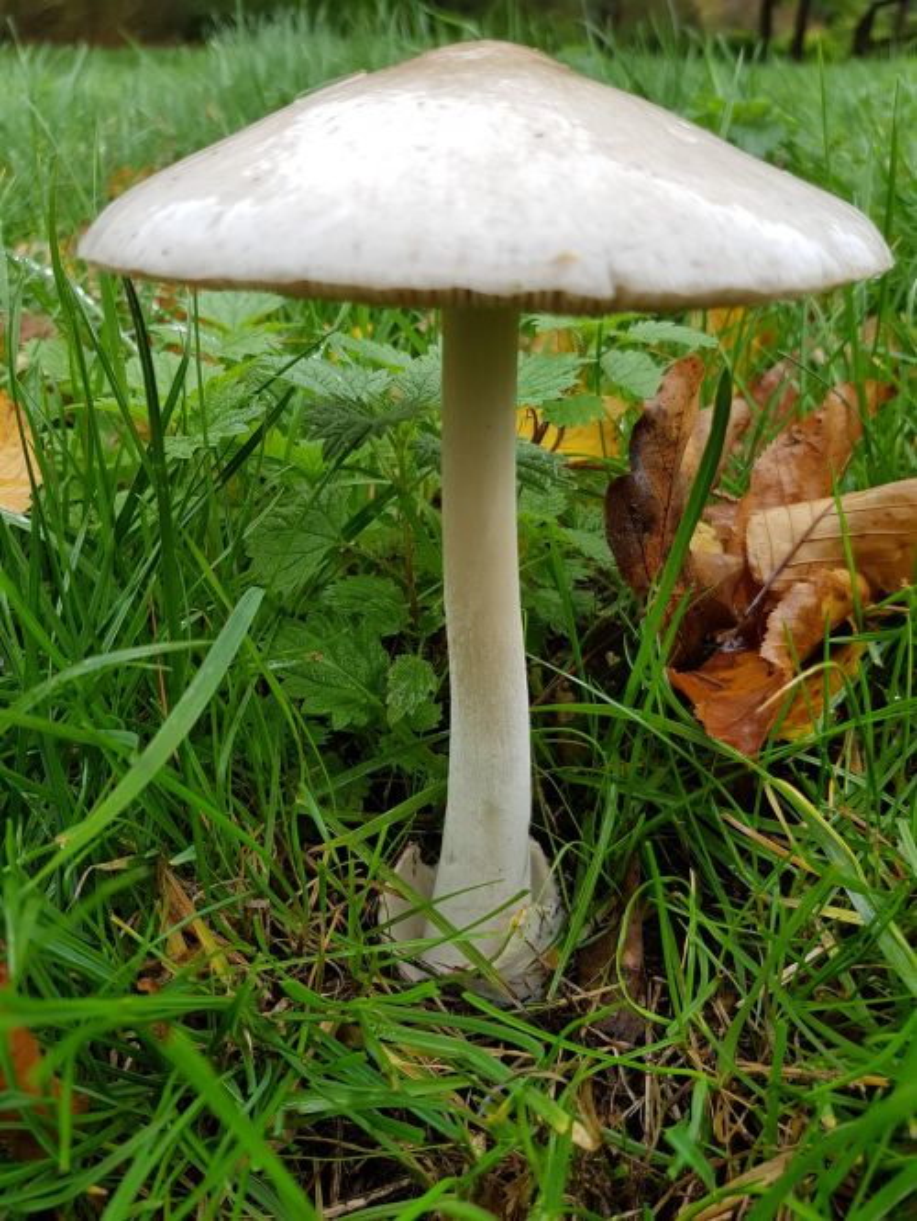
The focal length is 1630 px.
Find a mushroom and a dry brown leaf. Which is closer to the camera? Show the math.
Mushroom: at (485, 255), depth: about 20.9 cm
Dry brown leaf: at (760, 552), depth: about 33.2 cm
Comparison: 20.9 < 33.2
Answer: mushroom
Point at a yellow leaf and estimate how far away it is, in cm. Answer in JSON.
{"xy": [576, 435], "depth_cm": 38.8}
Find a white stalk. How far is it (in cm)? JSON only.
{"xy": [485, 697], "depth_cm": 27.7}
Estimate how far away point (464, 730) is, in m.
0.28
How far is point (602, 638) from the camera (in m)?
0.34
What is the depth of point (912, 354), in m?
0.40
